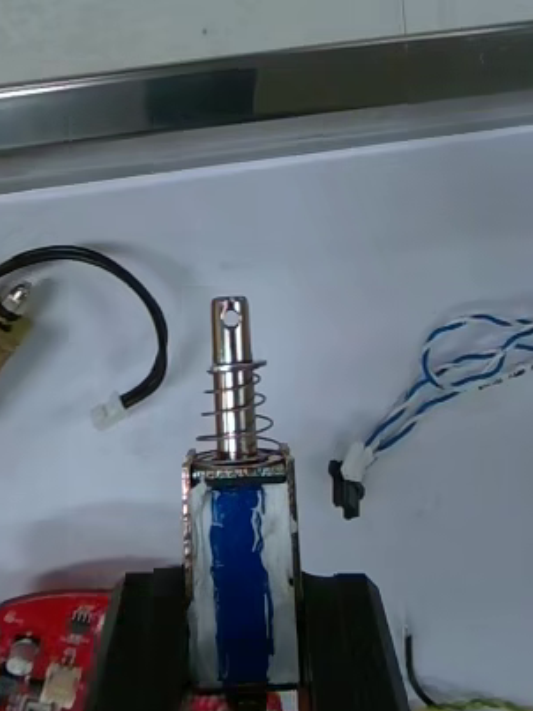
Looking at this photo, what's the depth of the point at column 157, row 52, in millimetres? 145 millimetres
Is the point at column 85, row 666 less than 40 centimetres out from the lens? yes
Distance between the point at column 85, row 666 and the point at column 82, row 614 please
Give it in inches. 0.6 inches
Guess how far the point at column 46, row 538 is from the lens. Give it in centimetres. 18.0 centimetres
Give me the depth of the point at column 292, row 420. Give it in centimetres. 17.5 centimetres
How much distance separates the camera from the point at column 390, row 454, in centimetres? 18.1 centimetres
